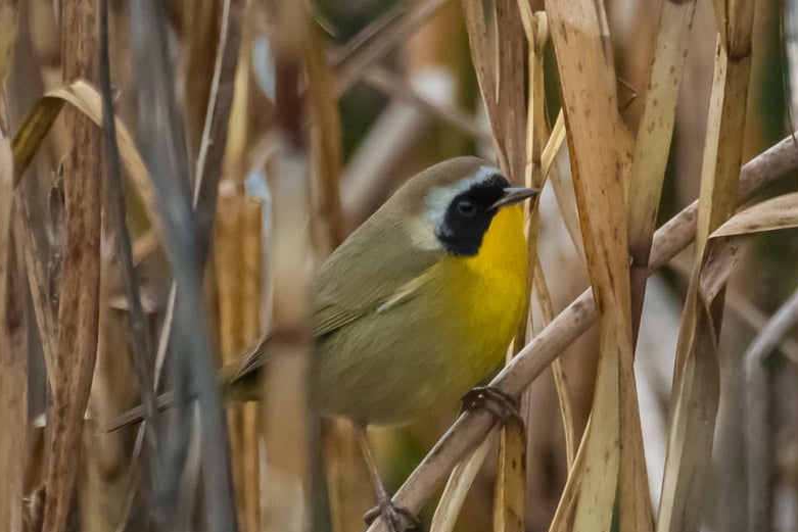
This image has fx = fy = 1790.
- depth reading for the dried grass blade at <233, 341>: 43cm.
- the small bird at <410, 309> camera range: 46cm.
